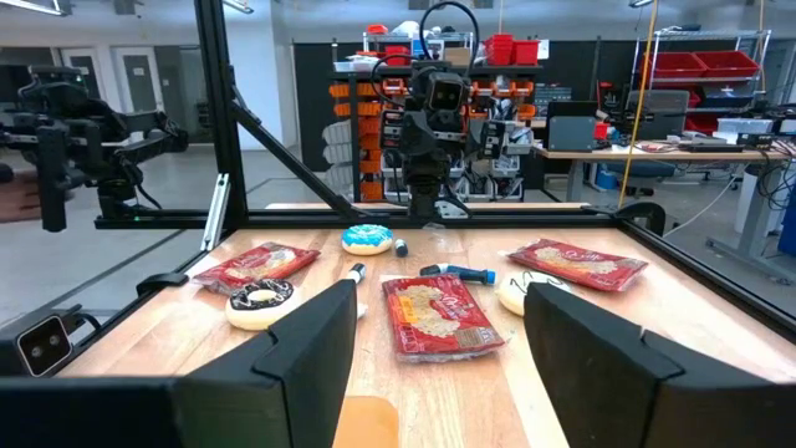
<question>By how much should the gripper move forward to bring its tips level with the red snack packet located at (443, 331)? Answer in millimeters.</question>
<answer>248 millimeters</answer>
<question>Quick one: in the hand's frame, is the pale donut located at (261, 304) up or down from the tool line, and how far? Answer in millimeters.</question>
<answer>down: 181 millimeters</answer>
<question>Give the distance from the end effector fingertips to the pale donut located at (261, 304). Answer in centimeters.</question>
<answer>37.7 centimeters</answer>
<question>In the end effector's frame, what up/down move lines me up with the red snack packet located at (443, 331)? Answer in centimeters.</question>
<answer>down: 18.7 centimeters</answer>
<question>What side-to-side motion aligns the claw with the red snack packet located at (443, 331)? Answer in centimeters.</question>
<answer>right: 3.2 centimeters</answer>
